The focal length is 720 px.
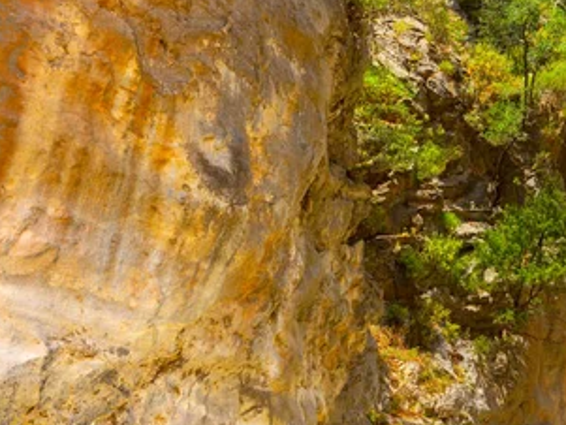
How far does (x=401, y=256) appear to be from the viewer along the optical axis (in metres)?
13.4

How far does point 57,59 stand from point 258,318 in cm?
281

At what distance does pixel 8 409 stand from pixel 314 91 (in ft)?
13.9

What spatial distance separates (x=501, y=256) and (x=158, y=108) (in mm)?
9481

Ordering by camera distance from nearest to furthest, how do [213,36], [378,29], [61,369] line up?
1. [61,369]
2. [213,36]
3. [378,29]

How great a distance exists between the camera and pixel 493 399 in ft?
42.4

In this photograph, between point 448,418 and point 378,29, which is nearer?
point 448,418

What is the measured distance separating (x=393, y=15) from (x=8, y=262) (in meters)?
11.7

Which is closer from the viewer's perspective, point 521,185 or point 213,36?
point 213,36

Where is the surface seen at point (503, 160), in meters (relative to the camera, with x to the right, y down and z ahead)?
(4.86, -1.16, 15.48)

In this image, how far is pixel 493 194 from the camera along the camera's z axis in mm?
15158

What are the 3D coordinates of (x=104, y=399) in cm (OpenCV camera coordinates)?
(-131, 139, 543)

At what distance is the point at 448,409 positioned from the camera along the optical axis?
11780 millimetres

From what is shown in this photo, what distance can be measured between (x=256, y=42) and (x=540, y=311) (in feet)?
32.5

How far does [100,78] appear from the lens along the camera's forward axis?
17.7ft

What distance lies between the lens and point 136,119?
559 cm

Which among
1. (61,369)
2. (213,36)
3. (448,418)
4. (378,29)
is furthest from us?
(378,29)

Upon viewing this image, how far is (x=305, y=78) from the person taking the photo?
7.37 meters

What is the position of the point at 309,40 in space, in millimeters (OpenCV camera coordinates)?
(291, -1738, 7496)

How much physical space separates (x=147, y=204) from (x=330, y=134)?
3.98 metres

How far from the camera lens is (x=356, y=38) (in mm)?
9254

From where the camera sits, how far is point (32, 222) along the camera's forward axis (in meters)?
5.11

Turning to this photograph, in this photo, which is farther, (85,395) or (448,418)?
(448,418)
